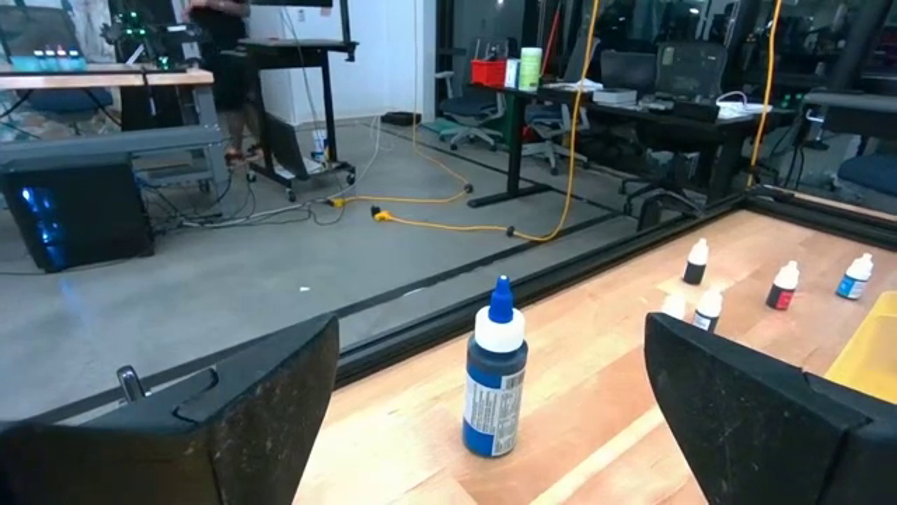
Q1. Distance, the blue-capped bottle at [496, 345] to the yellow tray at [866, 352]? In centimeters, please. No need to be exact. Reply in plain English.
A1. My estimate is 27 centimeters.

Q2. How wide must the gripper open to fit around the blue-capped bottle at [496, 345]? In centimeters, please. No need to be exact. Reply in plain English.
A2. Maybe 3 centimeters.

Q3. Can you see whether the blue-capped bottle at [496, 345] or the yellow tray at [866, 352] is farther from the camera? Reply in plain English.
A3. That would be the yellow tray.

